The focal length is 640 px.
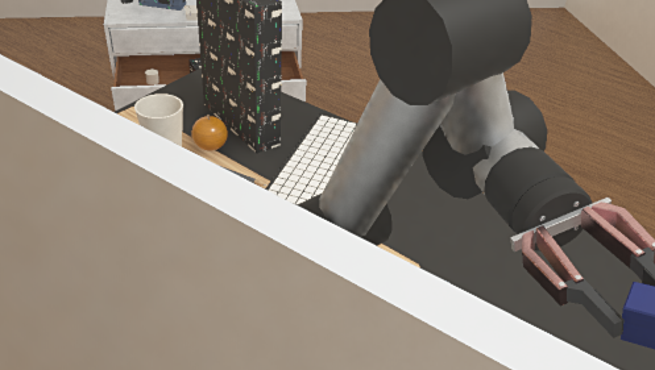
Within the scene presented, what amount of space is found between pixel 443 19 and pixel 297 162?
701mm

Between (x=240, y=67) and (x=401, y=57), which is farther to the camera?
(x=240, y=67)

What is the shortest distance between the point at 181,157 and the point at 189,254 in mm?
41

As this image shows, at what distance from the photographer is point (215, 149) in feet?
3.919

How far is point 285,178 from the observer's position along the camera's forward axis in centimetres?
112.5

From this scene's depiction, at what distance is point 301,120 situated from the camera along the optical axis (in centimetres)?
131.2

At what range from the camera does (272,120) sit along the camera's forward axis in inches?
46.79

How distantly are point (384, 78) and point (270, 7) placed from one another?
0.555 meters

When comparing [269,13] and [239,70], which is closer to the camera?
[269,13]

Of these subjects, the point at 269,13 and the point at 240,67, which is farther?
the point at 240,67

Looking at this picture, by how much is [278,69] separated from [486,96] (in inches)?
24.15

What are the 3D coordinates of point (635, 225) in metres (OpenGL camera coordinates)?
(0.267, -0.035, -0.551)

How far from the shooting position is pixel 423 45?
507mm

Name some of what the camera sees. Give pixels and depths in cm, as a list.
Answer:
- cup (161, 109): 116.4 cm
- box (240, 53): 112.7 cm
- block (649, 315): 47.1 cm

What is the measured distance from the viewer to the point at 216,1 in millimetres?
1136

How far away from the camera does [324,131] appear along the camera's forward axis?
4.113 feet

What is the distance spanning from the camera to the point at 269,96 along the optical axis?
3.787ft

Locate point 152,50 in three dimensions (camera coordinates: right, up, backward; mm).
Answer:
(-660, 504, -2431)
